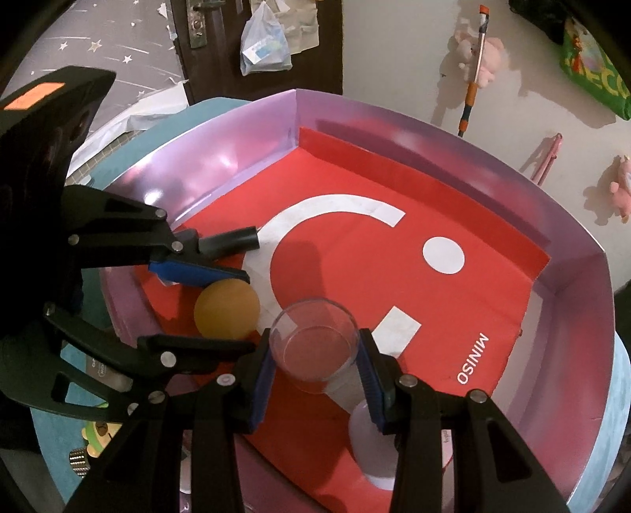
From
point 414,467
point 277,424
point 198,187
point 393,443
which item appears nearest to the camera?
point 414,467

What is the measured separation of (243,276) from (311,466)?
111mm

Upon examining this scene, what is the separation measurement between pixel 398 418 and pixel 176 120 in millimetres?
581

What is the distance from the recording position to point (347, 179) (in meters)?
0.20

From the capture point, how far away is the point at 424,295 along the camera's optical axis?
14.0 centimetres

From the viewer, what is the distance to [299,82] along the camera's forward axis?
833mm

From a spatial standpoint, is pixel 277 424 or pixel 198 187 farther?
pixel 198 187

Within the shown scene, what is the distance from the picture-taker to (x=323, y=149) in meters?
0.21

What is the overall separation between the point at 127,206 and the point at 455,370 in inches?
8.35

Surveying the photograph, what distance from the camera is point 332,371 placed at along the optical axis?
9.2 cm

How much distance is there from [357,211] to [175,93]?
28.64 inches

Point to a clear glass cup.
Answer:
(316, 347)

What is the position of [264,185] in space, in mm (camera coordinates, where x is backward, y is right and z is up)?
(-205, -47, 79)

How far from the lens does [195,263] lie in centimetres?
12.0

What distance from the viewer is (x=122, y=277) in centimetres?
13.4

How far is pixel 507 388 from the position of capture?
10.2 cm

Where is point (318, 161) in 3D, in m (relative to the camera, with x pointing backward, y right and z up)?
(-0.218, 0.003, 0.109)

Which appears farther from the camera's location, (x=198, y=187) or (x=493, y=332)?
(x=198, y=187)
